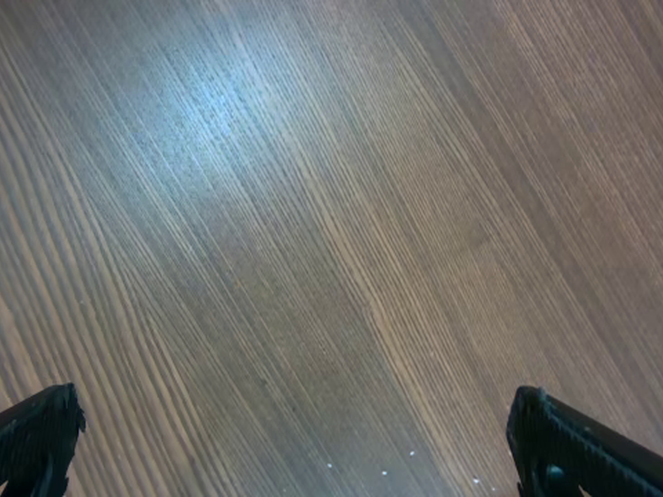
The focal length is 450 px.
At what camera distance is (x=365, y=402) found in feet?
0.97

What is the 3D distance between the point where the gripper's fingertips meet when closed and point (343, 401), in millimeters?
209

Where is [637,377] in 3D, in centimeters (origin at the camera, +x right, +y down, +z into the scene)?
(21.5, 9.1, 33.2)

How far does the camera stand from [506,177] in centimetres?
32.0

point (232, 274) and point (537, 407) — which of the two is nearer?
point (537, 407)

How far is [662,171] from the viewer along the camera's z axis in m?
0.34

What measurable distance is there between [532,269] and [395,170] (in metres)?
0.12

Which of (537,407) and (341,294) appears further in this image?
(341,294)

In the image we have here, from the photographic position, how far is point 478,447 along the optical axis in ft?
1.01

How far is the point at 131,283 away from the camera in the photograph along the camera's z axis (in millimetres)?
272

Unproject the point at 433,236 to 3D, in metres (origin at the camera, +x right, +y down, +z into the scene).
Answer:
(0.068, -0.008, 0.308)

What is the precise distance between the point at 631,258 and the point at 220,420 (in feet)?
1.01

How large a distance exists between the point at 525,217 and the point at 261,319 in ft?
0.64

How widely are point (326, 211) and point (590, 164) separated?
0.635ft

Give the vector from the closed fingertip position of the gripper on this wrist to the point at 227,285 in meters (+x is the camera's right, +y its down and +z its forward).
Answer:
(-0.058, -0.011, 0.188)

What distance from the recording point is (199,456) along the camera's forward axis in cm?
27.5

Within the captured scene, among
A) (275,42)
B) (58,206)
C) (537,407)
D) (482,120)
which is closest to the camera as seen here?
(537,407)

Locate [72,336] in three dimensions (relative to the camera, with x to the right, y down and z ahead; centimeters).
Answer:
(-16.0, 5.4, 26.4)

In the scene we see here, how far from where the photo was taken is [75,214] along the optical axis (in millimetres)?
267

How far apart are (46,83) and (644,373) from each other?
449mm

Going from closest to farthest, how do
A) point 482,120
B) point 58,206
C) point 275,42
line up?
1. point 58,206
2. point 275,42
3. point 482,120

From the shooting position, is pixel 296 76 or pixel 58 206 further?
pixel 296 76

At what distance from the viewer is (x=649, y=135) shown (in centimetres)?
34.1

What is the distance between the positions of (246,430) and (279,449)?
2.5 centimetres

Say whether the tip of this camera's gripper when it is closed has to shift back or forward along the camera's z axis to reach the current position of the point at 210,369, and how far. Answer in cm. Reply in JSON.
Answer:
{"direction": "forward", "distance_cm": 18.4}

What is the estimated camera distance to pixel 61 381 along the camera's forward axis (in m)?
0.26

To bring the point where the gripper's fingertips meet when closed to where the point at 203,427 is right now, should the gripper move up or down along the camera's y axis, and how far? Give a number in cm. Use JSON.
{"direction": "down", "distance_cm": 7.9}
